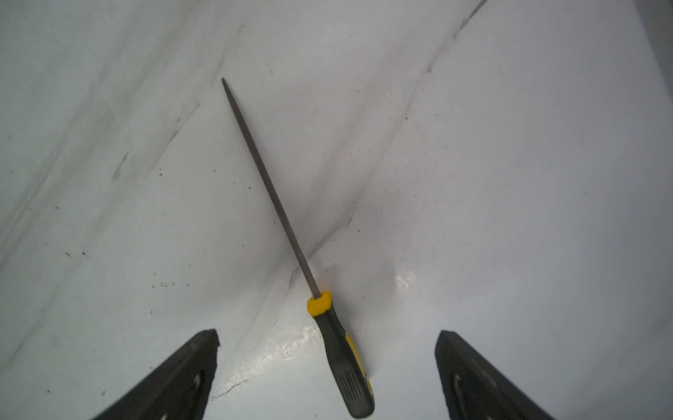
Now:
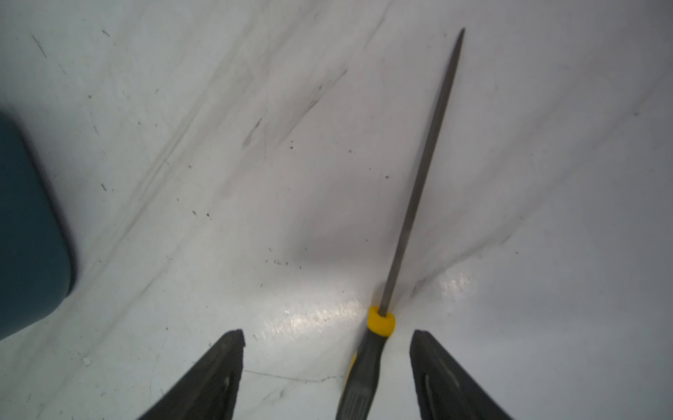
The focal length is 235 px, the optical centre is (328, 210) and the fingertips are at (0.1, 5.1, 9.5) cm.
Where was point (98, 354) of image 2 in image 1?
out of view
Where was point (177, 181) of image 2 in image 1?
[44, 225]
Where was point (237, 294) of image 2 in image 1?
[127, 329]
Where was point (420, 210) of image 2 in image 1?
[282, 210]
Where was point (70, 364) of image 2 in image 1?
out of view
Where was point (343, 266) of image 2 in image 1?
[229, 273]
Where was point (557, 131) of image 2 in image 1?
[363, 135]
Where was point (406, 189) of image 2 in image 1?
[267, 195]
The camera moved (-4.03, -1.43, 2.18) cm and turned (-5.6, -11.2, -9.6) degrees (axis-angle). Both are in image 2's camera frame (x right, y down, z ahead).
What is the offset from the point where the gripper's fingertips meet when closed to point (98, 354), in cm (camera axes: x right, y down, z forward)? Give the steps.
Match in image 1: out of view, so can't triangulate
Estimated depth ≈ 16.8 cm
Right of the camera ≈ -16.4 cm
Down from the camera ≈ 9.6 cm
Offset = (right, down, depth) − fingertips = (-16.4, 9.6, 16.8) − (0.1, 5.1, 9.5) = (-16.5, 4.5, 7.3) cm
Between the fingers? no
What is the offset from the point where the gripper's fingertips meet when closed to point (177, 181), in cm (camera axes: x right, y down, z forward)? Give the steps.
Match in image 1: (44, 225)
Lens distortion: small
Without the rotation = (44, 225) rotated by (5.6, 11.2, 9.6) degrees = (138, 165)
Parallax in x = 138 − 177 = -39 px
Pixels from centre = 138 − 328 = -190 px
Depth = (focal length × move right − pixels from centre × move ahead) / parallax = (235 × (-4.03) − (-190) × 2.18) / (-39) = (-947.05 − (-414.2)) / (-39) = -532.85 / (-39) = 13.7 cm
Right of the camera = (x − centre x) × depth / focal length = (177 − 328) × 13.7 / 235 = -8.8 cm
Down from the camera = (y − centre y) × depth / focal length = (181 − 210) × 13.7 / 235 = -1.7 cm
Offset = (right, down, depth) − fingertips = (-8.8, -1.7, 13.7) − (0.1, 5.1, 9.5) = (-8.9, -6.8, 4.2) cm
Between the fingers? no
